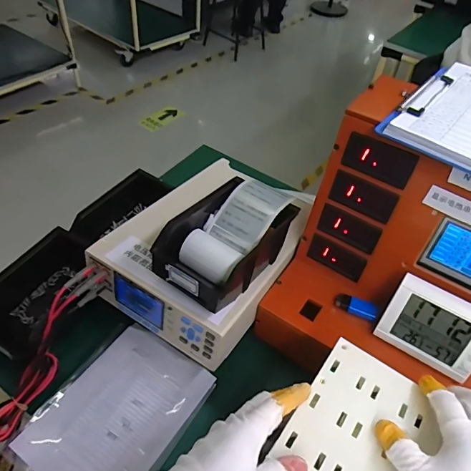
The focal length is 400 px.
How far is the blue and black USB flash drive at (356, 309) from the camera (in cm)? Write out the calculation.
Endpoints: (334, 298), (378, 315)
True size ~ 6.1 cm
Size in the image = sqrt((378 - 334)**2 + (315 - 298)**2) = 47 px
Distance from the camera = focal length * true size / size in the image = 400 * 6.1 / 47 = 51.9 cm
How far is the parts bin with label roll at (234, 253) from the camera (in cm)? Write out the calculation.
Endpoints: (183, 292), (285, 190)
True size ~ 18.5 cm
Size in the image = sqrt((285 - 183)**2 + (292 - 190)**2) = 144 px
Distance from the camera = focal length * true size / size in the image = 400 * 18.5 / 144 = 51.4 cm
